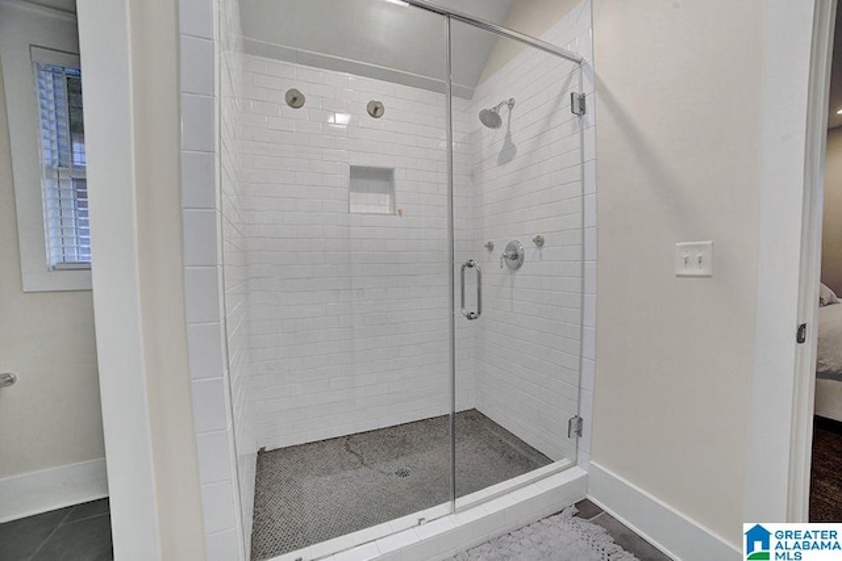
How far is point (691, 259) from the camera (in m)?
1.214
